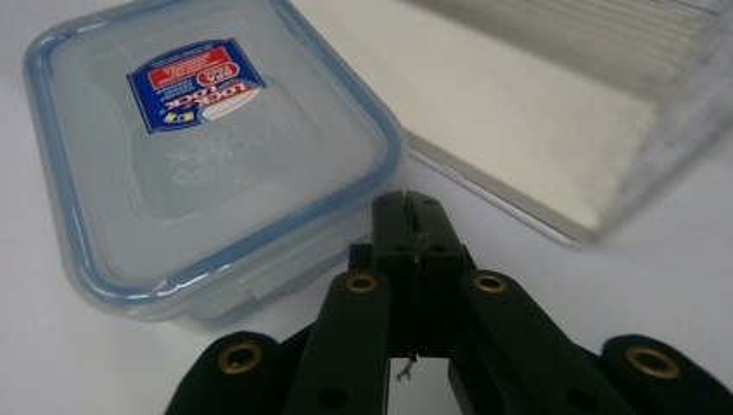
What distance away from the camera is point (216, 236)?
0.124m

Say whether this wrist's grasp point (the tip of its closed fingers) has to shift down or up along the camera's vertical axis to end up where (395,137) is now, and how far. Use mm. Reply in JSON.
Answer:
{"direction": "up", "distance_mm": 37}

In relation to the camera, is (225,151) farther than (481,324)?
Yes

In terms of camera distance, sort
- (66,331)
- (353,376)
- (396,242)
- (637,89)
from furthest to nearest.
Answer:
1. (637,89)
2. (66,331)
3. (396,242)
4. (353,376)

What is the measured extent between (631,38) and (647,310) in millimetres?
135

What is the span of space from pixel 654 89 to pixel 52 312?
258 millimetres

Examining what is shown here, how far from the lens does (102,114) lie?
0.168 metres

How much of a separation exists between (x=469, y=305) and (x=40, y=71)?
22.8 cm

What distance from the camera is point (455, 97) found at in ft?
0.542

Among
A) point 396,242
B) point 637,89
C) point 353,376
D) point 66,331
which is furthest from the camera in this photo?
point 637,89

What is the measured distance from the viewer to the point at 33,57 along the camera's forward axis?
187 millimetres

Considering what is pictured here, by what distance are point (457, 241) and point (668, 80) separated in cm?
15.9

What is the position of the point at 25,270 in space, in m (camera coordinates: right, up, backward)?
(-0.128, -0.023, -0.140)

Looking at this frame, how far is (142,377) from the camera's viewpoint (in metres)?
0.121

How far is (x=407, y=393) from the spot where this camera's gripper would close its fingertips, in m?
0.048

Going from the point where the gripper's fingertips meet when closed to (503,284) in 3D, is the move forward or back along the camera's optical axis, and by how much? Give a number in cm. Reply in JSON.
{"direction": "back", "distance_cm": 3.9}

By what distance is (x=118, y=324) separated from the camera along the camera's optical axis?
5.09 inches

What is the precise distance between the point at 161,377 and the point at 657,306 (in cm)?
17.1

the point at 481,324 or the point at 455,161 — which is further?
the point at 455,161

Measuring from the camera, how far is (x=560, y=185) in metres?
0.140

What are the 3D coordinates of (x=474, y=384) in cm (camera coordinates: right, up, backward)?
(2.0, -3.3, -6.9)

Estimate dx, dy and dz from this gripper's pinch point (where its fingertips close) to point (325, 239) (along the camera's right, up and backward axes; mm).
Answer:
(-22, -2, -17)

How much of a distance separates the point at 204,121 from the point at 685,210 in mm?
204

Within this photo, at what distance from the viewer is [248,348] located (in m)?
0.061

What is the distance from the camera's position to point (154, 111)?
0.544ft

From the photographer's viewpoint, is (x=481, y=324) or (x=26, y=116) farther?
(x=26, y=116)

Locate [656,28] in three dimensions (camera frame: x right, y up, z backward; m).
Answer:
(0.147, 0.091, -0.188)
